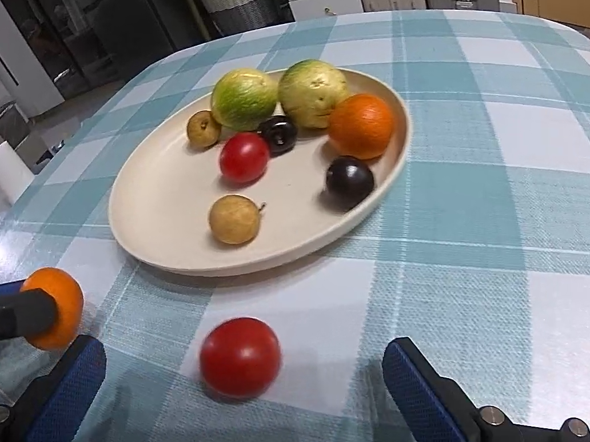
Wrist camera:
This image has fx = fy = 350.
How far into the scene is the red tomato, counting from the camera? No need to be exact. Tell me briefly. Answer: Roughly 5 inches.
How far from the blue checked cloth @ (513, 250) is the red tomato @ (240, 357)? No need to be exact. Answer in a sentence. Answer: That's roughly 5 inches.
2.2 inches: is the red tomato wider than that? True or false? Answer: false
